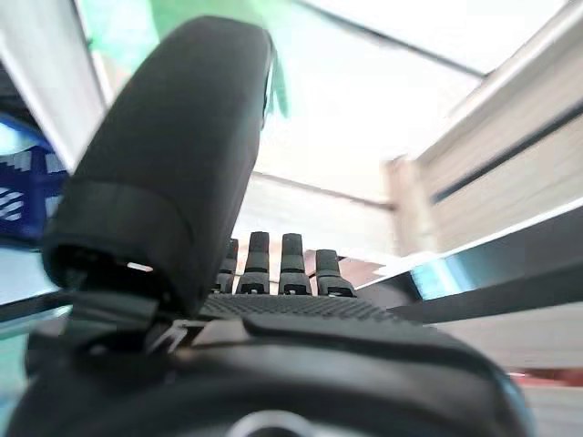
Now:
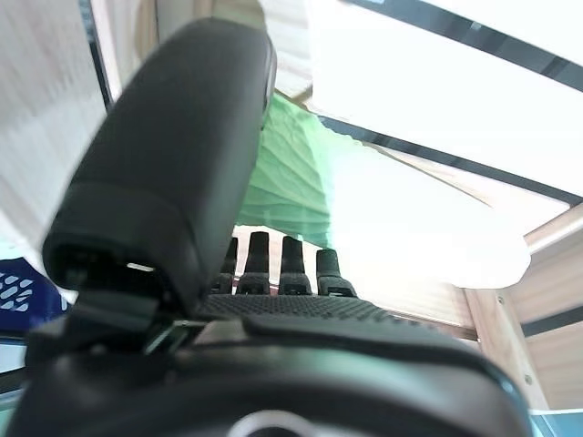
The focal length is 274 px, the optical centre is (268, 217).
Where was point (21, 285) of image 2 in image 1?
[10, 196]
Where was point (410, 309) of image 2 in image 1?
[344, 186]
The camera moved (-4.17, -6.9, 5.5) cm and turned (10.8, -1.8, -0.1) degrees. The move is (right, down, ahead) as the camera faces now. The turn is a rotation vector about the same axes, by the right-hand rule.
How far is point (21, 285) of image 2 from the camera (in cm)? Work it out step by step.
Same point in image 1: (10, 196)
Lens distortion: small
Without the rotation = (10, 196) rotated by (-10.8, 1.8, 0.1) degrees = (25, 247)
Shift in y = 247 - 285 = -38 px
Pixels from centre = 247 - 217 = 30 px
Depth = (focal length × move down - pixels from centre × move ahead) / shift = (274 × (-6.9) - 30 × 5.5) / (-38) = (-1890.6 - 165) / (-38) = -2055.6 / (-38) = 54.1 cm
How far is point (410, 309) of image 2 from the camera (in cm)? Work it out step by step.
Same point in image 1: (344, 186)
Lens distortion: small
Without the rotation = (344, 186) rotated by (-10.8, 1.8, 0.1) degrees = (353, 238)
Shift in y = 238 - 309 = -71 px
Pixels from centre = 238 - 217 = 21 px
Depth = (focal length × move down - pixels from centre × move ahead) / shift = (274 × (-6.9) - 21 × 5.5) / (-71) = (-1890.6 - 115.5) / (-71) = -2006.1 / (-71) = 28.3 cm
